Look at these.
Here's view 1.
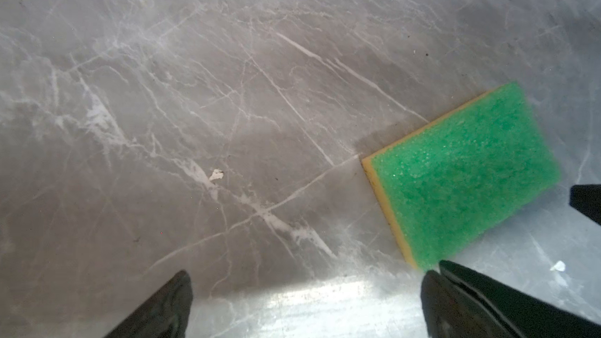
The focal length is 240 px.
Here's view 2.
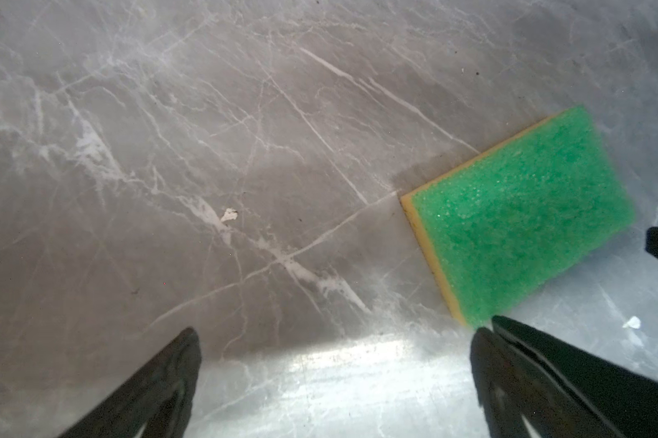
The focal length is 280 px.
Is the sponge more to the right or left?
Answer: right
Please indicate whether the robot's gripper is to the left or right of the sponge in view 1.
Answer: left
